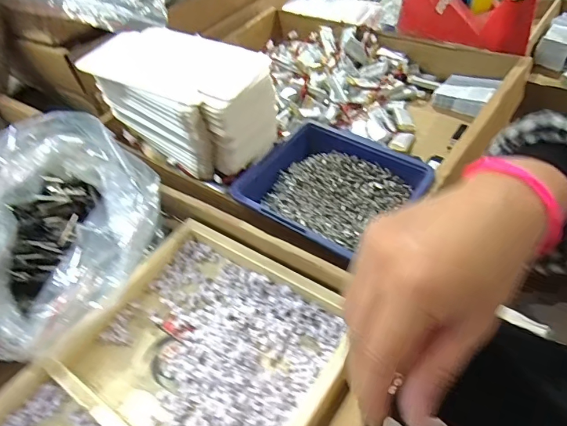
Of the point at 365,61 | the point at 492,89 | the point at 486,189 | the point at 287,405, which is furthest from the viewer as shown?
the point at 365,61

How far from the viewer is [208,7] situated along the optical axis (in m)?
0.609

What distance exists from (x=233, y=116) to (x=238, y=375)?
206 mm

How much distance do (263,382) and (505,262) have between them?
0.186 m

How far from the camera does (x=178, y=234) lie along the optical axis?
394mm

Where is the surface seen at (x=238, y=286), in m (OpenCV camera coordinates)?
(-0.039, 0.063, 0.364)

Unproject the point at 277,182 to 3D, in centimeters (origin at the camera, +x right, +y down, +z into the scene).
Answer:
(-0.6, -2.8, 39.3)

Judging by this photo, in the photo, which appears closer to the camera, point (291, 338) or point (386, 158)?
point (291, 338)

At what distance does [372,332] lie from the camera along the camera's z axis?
19.9cm

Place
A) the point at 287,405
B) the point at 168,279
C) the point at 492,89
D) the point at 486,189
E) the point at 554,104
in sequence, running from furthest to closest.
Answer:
the point at 554,104 > the point at 492,89 > the point at 168,279 > the point at 287,405 > the point at 486,189

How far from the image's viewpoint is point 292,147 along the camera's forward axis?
41.3cm

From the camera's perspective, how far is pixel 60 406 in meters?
0.312

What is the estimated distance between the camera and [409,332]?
19.0 cm

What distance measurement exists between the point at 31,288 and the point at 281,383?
26.4 cm

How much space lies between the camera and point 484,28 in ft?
1.604

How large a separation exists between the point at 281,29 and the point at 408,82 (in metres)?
0.235

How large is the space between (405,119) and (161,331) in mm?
345

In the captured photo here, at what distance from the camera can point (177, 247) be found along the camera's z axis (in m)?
0.391

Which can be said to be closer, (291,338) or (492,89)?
(291,338)

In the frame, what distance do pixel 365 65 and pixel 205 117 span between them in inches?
10.45

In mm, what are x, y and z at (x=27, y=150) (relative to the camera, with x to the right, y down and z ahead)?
(-229, -56, 383)

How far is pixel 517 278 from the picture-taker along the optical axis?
196 mm

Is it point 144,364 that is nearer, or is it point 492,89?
point 144,364
